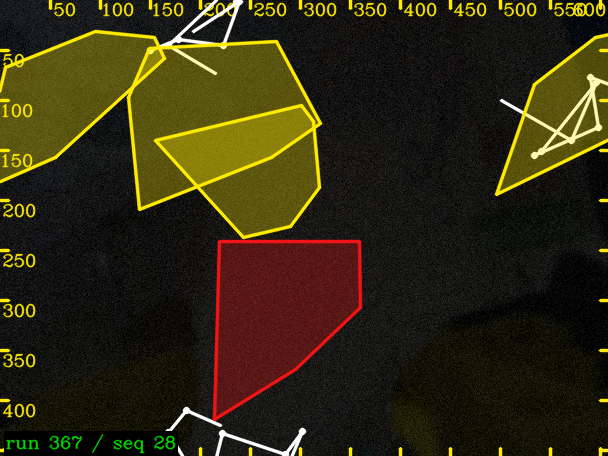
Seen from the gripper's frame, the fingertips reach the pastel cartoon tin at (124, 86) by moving 5.3 cm to the left, 6.3 cm up and 4.2 cm forward.
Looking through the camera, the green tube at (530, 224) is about 41.6 cm away.
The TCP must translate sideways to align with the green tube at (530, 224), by 25.0 cm to the right.
